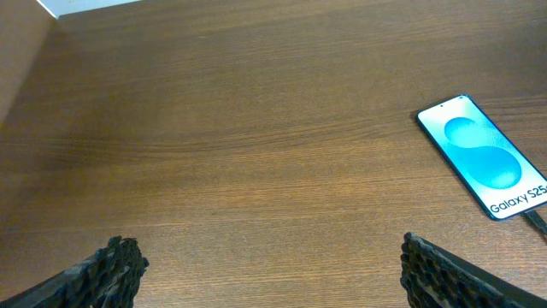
[INFO] lateral gap from the jaws to the phone at (504, 180): Right: 26.6 cm
[INFO] the phone at (504, 180) forward offset from fingertips along the approach axis: 20.1 cm
